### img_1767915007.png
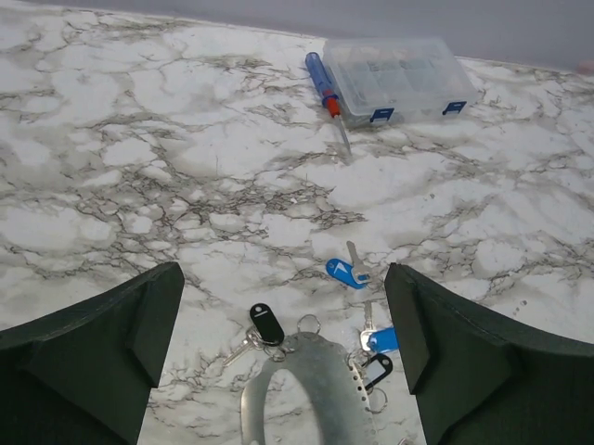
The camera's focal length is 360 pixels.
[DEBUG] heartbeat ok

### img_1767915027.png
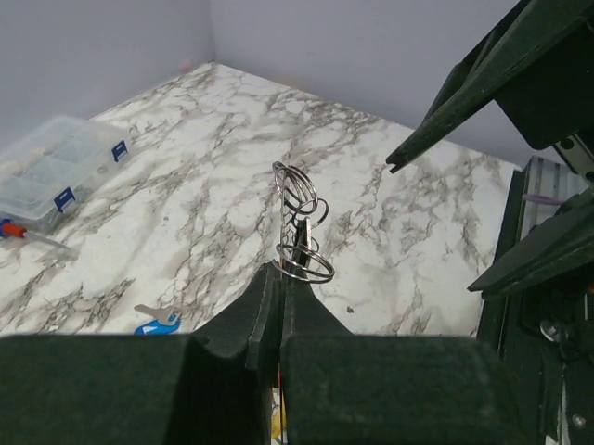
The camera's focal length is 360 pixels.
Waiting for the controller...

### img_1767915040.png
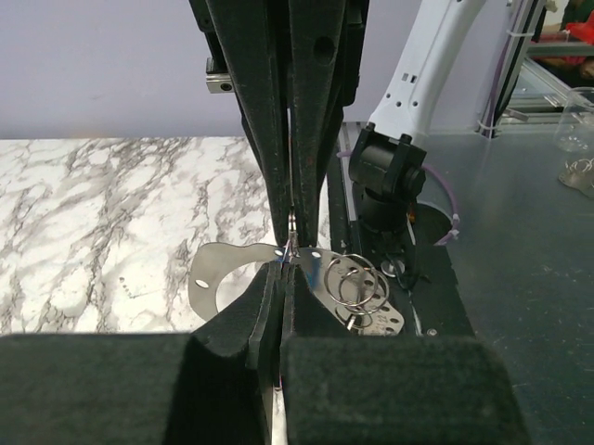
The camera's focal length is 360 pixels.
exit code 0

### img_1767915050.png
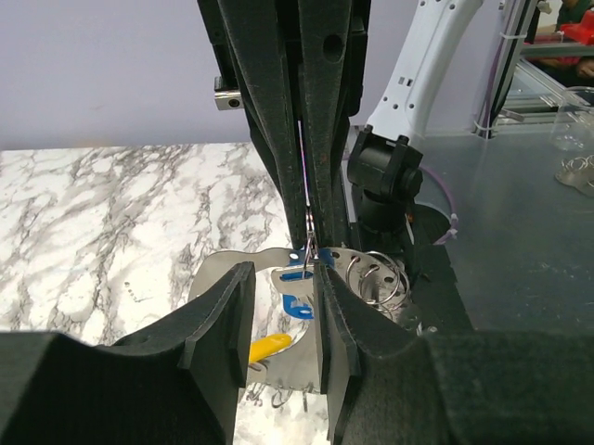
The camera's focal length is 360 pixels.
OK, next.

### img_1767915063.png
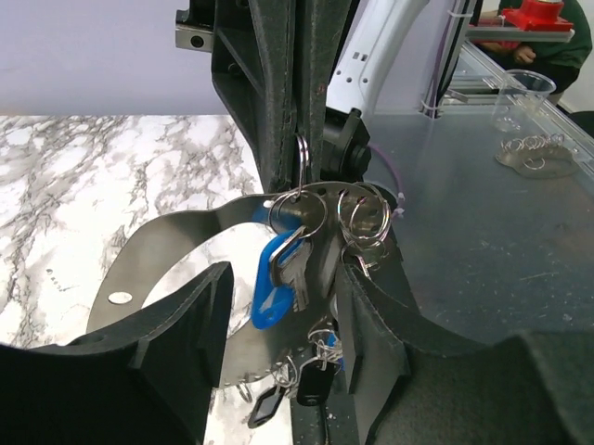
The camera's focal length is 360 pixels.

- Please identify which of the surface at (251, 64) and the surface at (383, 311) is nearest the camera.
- It's the surface at (383, 311).
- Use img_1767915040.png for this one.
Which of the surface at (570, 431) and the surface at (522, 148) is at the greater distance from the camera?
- The surface at (522, 148), it's more distant.
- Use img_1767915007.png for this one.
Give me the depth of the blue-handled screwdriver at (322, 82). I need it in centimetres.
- The blue-handled screwdriver at (322, 82) sits about 51.2 centimeters away.
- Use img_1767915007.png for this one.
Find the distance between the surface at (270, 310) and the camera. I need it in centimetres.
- Roughly 36.9 centimeters.
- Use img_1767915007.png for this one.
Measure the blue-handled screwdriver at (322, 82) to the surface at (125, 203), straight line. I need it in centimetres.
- My estimate is 30.8 centimeters.
